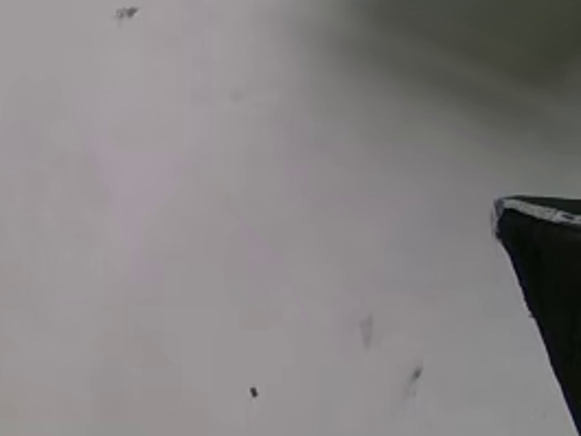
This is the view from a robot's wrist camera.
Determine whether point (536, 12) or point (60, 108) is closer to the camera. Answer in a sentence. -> Depth-wise, of point (536, 12) and point (60, 108), the nearer is point (536, 12).
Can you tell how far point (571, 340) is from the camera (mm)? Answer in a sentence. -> In this image, the depth of point (571, 340) is roughly 94 millimetres.
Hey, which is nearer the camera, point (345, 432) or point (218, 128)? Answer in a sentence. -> In this photo, of point (345, 432) and point (218, 128), the one closer to the camera is point (345, 432).
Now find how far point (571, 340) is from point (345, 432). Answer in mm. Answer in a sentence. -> Between point (345, 432) and point (571, 340), the distance is 80 millimetres.
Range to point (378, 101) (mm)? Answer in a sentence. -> The scene depth at point (378, 101) is 194 millimetres.
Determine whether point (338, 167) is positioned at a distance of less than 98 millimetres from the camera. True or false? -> false
